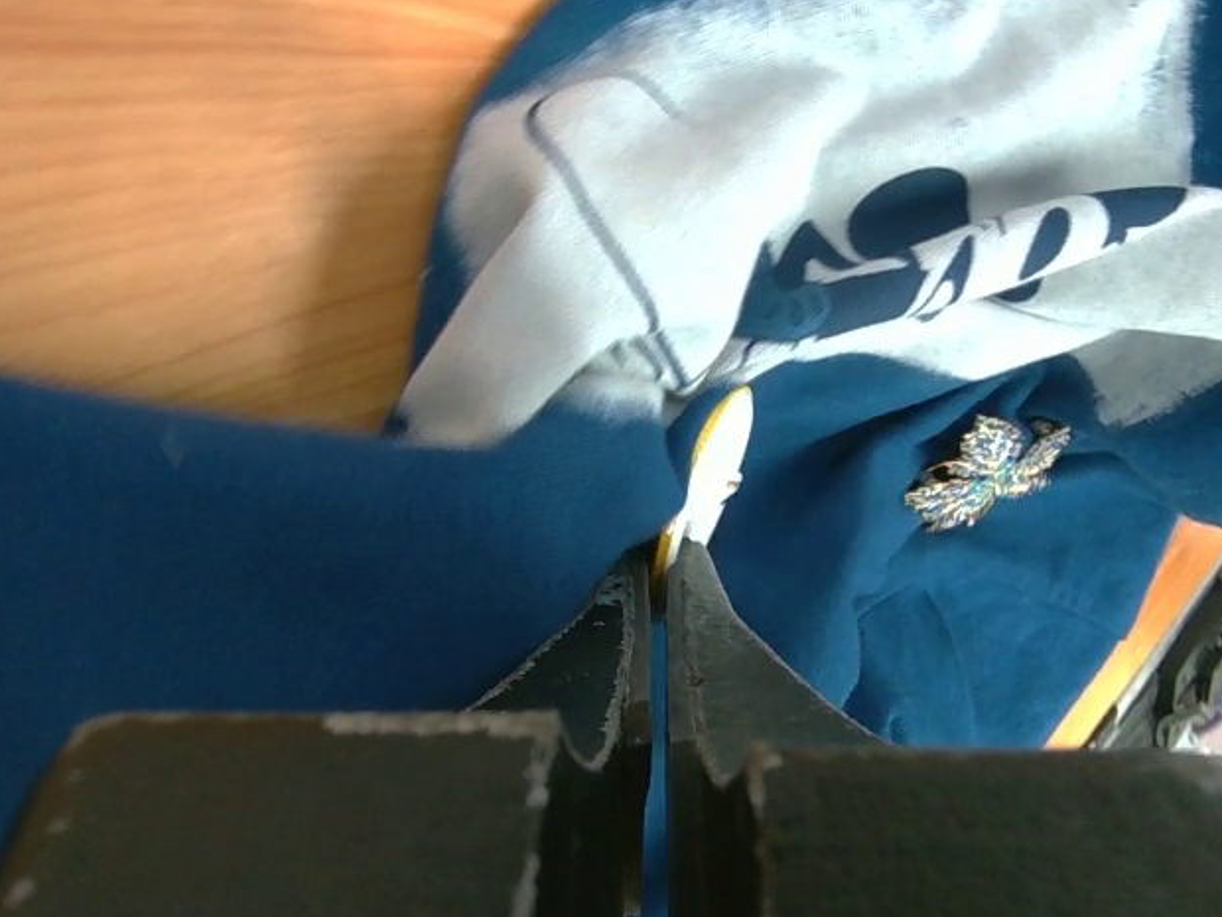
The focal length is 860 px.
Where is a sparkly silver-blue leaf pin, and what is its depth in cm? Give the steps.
Location: (1004, 466)
Edge pixels: (935, 531), (1040, 422)
Span in the image = sqrt((1040 - 935)^2 + (531 - 422)^2) = 151 px
True span: about 3.6 cm
Distance = focal length * true span / span in the image = 860 * 3.6 / 151 = 20.5 cm
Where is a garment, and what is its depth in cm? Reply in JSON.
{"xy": [933, 202], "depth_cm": 14.5}
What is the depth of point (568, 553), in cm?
11.7
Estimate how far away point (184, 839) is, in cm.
3.1
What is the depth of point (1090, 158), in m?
0.157
